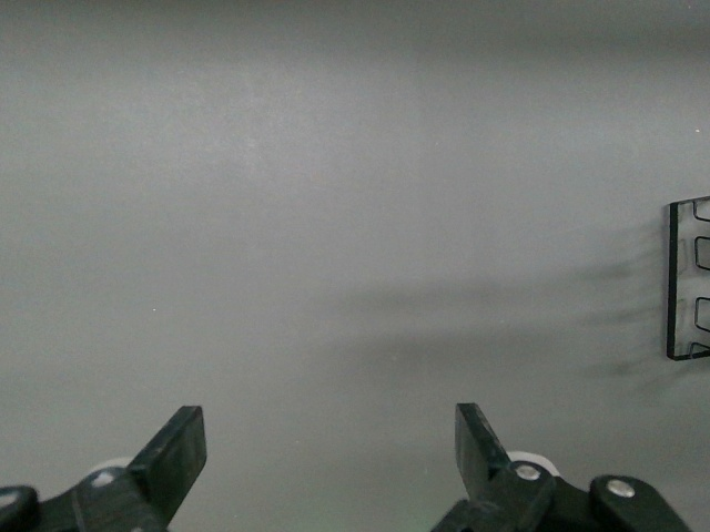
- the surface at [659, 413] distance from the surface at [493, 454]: 67.6 cm
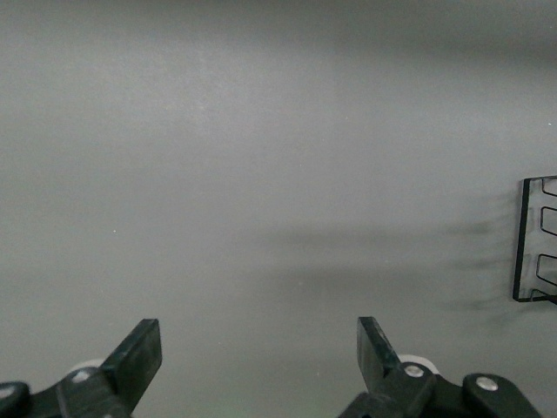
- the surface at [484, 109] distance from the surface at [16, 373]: 92.9 cm
